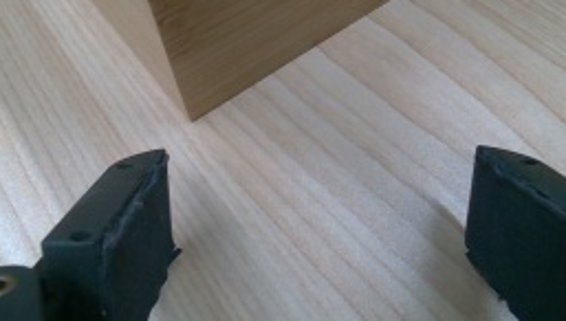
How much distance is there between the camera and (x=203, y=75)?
0.363 ft

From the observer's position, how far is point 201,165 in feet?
0.379

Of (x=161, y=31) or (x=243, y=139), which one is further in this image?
(x=243, y=139)

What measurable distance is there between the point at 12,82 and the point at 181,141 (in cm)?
5.3

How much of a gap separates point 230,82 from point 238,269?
0.046 metres

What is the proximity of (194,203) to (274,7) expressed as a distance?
0.049 meters

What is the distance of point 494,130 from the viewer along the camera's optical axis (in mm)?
119

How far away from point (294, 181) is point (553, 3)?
95mm

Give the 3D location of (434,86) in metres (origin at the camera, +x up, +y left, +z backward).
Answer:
(0.019, -0.040, -0.125)

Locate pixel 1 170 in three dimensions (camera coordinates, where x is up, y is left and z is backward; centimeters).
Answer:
(-0.2, 6.9, -11.6)

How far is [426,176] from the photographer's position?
0.370 ft

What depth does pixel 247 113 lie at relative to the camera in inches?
4.81

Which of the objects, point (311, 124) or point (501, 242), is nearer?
point (501, 242)

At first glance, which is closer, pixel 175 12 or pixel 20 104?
pixel 175 12

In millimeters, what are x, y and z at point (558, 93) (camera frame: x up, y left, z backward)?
(17, -71, -123)

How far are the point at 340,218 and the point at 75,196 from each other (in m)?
0.062

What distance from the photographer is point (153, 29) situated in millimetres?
96

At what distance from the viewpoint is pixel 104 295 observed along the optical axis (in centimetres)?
6.3

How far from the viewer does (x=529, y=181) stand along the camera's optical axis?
0.075 meters

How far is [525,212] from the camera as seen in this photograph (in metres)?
0.074

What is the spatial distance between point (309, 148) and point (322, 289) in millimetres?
34
